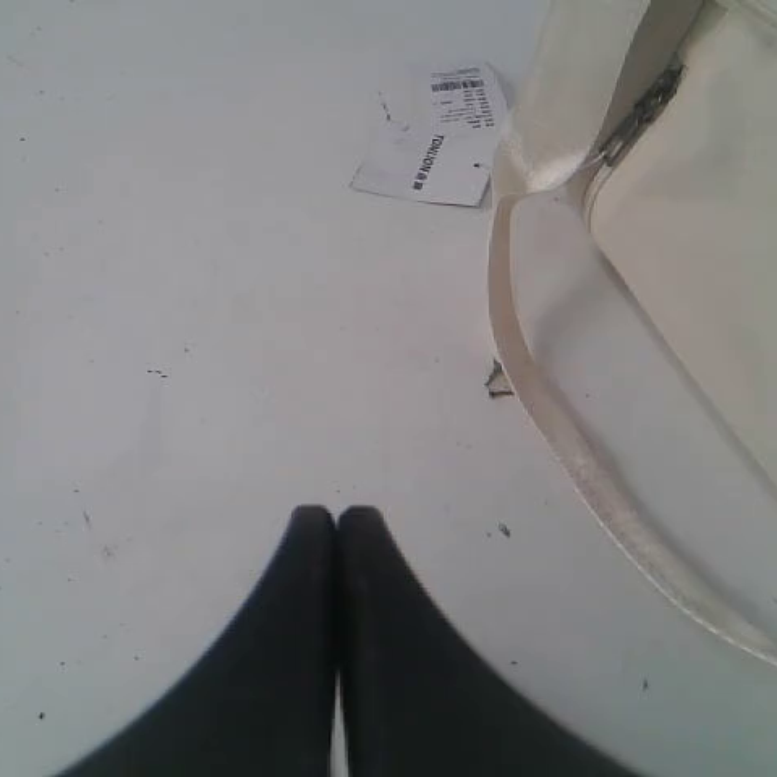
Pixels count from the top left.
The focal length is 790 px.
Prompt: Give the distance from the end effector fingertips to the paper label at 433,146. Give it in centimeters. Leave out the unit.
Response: 33.4

